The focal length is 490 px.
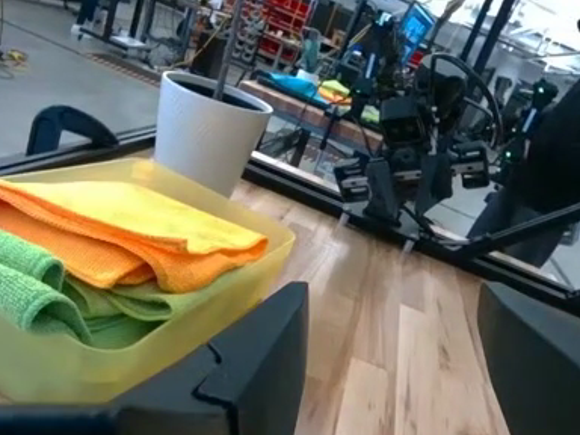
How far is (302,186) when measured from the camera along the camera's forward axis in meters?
0.817

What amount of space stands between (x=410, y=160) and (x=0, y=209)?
1.406 ft

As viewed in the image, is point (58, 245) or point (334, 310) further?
point (334, 310)

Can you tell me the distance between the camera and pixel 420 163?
577 millimetres

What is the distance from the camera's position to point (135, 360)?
10.79 inches

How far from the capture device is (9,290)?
24.5 cm

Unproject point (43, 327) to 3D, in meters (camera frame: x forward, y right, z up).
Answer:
(0.252, -0.117, -0.053)

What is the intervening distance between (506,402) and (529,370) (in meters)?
0.013

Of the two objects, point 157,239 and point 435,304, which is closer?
point 157,239

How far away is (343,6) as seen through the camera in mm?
3963

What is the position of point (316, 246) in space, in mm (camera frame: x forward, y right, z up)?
(630, 36, -38)

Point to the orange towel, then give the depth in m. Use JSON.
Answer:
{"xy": [112, 225], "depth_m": 0.304}

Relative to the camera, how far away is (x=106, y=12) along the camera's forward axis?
480.7cm

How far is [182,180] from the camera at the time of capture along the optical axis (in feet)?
1.662

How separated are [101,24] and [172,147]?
4.895m

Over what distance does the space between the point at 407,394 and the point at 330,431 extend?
96mm

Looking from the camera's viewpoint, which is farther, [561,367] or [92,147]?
[92,147]

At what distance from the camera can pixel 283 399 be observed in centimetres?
8.1
